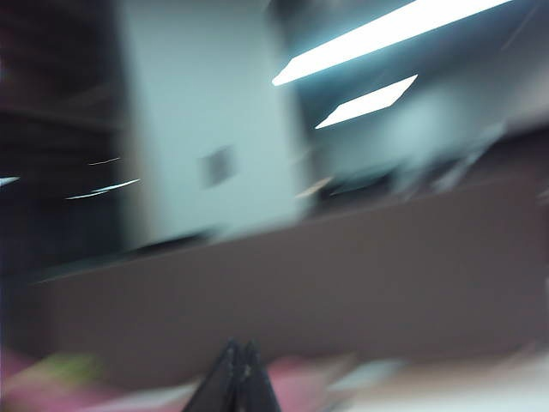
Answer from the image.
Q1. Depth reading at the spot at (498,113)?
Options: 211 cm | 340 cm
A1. 340 cm

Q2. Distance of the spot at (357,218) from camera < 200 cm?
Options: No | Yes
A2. Yes

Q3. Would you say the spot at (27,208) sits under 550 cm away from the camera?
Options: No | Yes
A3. Yes

